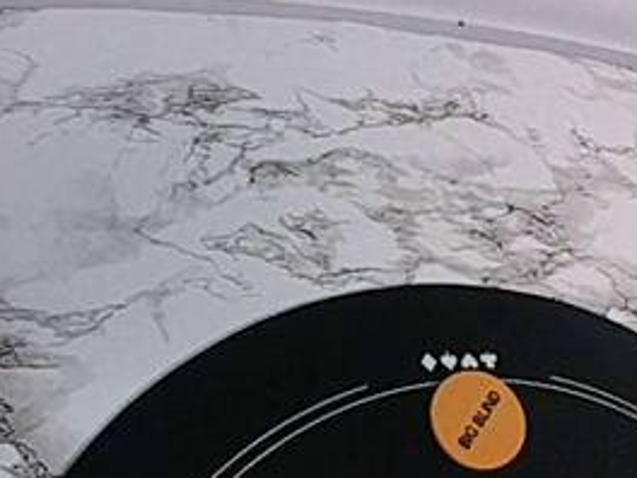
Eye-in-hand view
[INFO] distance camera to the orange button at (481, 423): 367 millimeters
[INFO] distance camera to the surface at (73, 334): 343 millimeters
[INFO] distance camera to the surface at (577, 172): 486 millimeters
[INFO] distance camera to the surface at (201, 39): 455 millimeters
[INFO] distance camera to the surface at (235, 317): 368 millimeters
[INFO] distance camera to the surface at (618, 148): 511 millimeters
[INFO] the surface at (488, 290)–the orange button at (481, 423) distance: 76 millimeters
